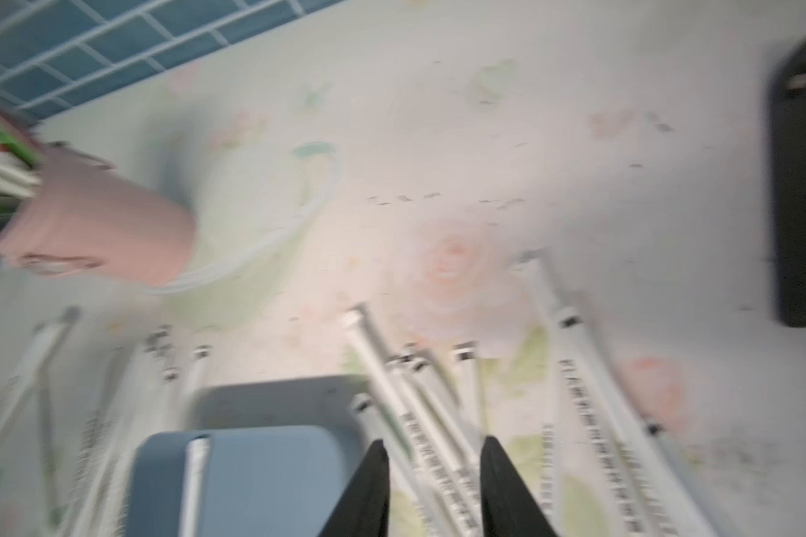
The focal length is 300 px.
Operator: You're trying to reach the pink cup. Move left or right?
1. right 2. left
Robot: 2.
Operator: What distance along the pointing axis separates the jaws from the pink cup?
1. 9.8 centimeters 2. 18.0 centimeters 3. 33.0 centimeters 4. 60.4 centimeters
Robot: 2.
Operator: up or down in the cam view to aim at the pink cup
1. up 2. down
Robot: 1.
